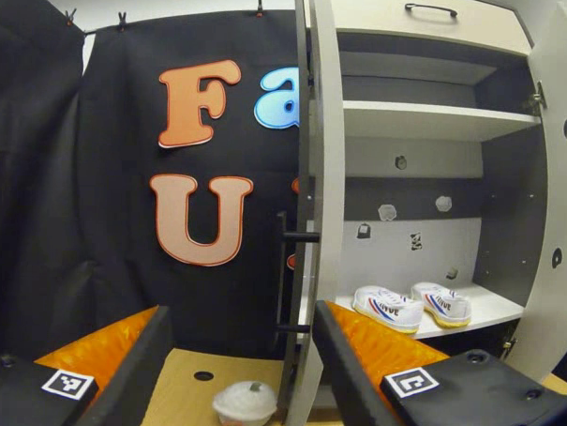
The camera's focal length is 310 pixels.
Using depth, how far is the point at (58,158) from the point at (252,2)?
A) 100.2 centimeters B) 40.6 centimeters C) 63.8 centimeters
A) 100.2 centimeters
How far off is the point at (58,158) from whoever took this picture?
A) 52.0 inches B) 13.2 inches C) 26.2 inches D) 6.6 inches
C) 26.2 inches
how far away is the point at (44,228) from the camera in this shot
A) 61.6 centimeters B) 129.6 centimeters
A) 61.6 centimeters
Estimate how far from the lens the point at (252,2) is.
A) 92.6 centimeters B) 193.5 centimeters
A) 92.6 centimeters
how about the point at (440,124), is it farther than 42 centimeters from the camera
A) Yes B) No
A) Yes
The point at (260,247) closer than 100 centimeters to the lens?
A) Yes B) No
A) Yes
